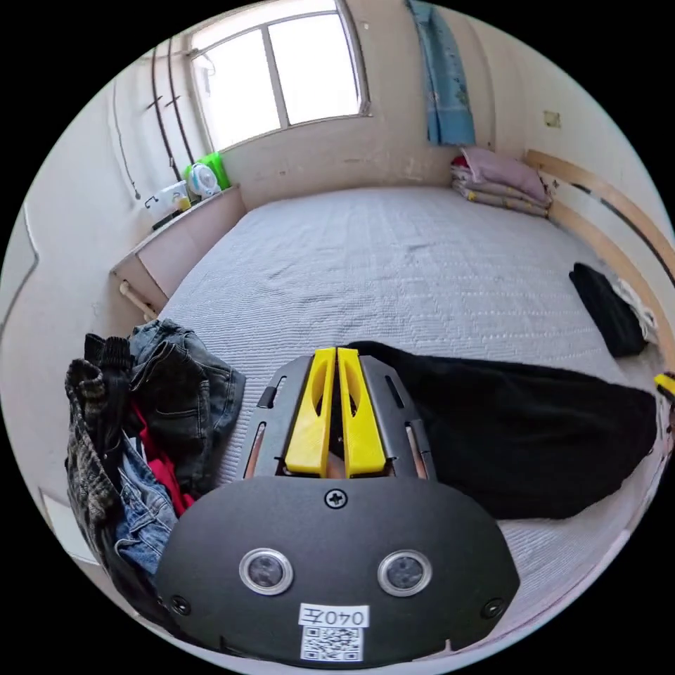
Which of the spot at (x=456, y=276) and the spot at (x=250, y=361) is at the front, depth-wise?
The spot at (x=250, y=361).
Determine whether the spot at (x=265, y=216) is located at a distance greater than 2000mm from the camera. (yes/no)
No.
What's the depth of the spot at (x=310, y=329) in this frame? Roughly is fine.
476mm.
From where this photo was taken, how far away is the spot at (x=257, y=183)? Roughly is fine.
1382mm.
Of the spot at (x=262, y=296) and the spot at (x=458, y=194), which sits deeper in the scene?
The spot at (x=458, y=194).
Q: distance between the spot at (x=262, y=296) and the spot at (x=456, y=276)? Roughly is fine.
611mm.
